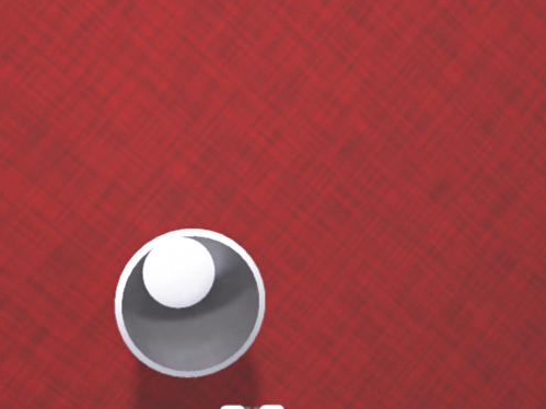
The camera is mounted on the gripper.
Distance, pixel (519, 319) to the cup at (189, 303)?
Best guess: 25.9 cm.
What is the distance between the camera and the cup at (189, 303)?
Depth: 39.1 cm.
At what distance from the camera does pixel (337, 230) appear?
Looks like 41.7 cm.
What's the camera's distance to pixel (177, 277)?
The depth is 38.8 cm.
Pixel (337, 230) and pixel (277, 30): distance?
It comes to 14.7 cm.
How long would a straight line from pixel (177, 277) to pixel (230, 22) be?
Around 17.7 cm, point to point.
Compute the depth of pixel (230, 22) in camera coordinates.
Looks like 39.2 cm.
What's the camera's distance to pixel (277, 30)?
Looks like 39.9 cm.
